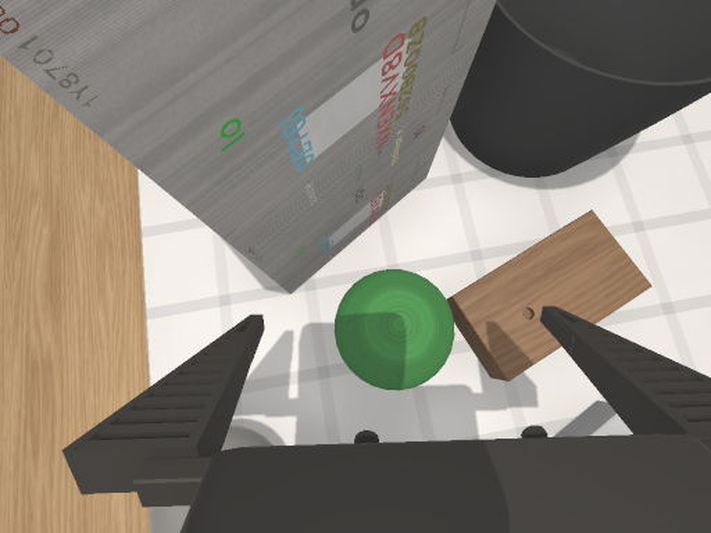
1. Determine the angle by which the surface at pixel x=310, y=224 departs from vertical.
about 0°
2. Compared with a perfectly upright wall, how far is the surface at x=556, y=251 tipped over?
about 90°
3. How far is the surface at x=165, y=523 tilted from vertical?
about 64°
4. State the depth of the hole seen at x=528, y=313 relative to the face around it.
about 0.004 m
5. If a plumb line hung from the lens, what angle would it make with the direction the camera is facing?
about 13°
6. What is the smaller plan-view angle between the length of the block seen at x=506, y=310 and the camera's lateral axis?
about 31°
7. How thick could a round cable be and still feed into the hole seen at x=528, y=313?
about 0.007 m
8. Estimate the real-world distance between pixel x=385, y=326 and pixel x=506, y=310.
about 0.082 m
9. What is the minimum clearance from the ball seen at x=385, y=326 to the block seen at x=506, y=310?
about 0.006 m
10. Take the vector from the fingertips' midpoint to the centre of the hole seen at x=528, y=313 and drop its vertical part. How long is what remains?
about 0.081 m
